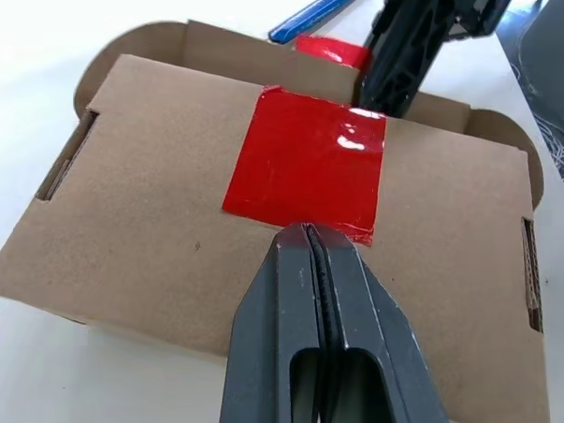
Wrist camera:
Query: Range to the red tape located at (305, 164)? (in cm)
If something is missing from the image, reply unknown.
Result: 11.7
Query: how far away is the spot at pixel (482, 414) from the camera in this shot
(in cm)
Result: 9.0
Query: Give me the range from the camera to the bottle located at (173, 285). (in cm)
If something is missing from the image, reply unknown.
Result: unknown
